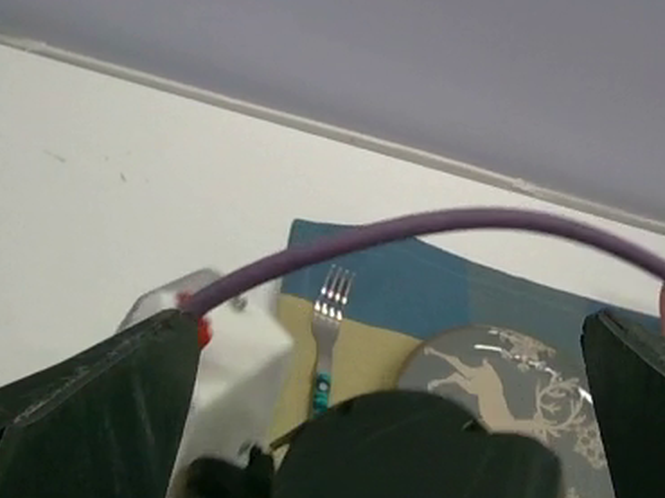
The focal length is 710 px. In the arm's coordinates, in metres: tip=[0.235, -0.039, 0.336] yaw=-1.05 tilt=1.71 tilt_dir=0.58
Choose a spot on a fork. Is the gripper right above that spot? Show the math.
Fork: pixel (331, 302)
Spot straight below the gripper: (327, 438)
Gap right in the picture ≈ 0.053 m
Gap up in the picture ≈ 0.297 m
Picture right, in the arm's axes = (cos(yaw), sin(yaw)) = (cos(-1.05), sin(-1.05)) = (0.498, -0.867)
Picture up, in the arm's axes = (-sin(yaw), cos(yaw)) = (0.867, 0.498)
Move = gap right × picture right + gap up × picture up = 0.053 × (0.498, -0.867) + 0.297 × (0.867, 0.498) = (0.284, 0.102) m
New position = tip + move = (0.235, -0.039) + (0.284, 0.102) = (0.519, 0.063) m
Distance to move = √(0.284² + 0.102²) = 0.302 m
Lined up (within 0.02 m)? 0.302 ≥ 0.02, so no
